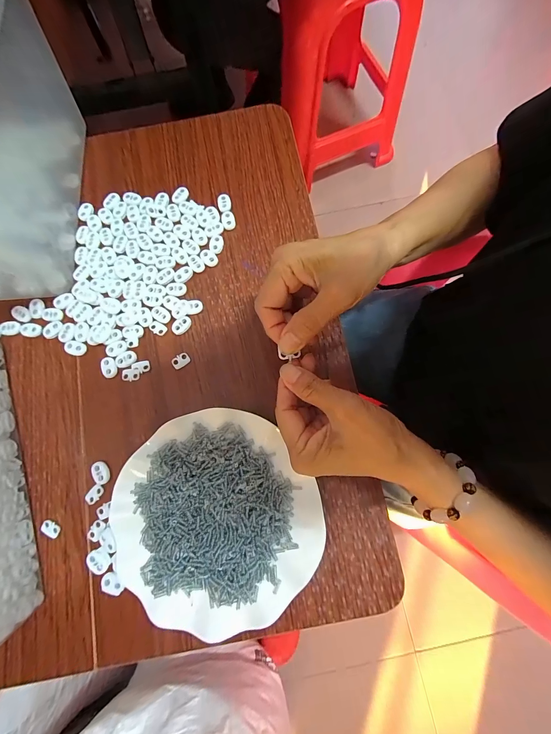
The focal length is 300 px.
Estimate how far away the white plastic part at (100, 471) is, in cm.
29.9
